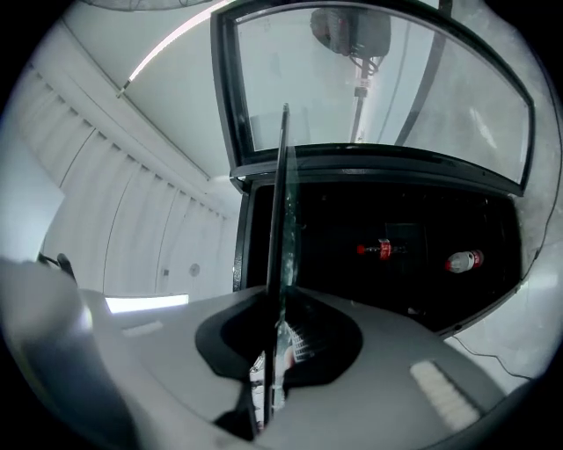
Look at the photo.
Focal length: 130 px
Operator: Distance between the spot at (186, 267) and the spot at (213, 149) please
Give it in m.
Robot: roughly 1.93 m
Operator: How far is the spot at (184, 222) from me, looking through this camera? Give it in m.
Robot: roughly 1.92 m
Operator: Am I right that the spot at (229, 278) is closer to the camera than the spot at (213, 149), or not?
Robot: no
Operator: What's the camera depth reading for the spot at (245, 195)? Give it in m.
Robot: roughly 0.29 m
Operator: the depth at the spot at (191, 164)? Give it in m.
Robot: roughly 1.66 m
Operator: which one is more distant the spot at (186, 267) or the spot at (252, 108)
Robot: the spot at (186, 267)
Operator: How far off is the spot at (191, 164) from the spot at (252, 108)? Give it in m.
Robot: roughly 1.30 m
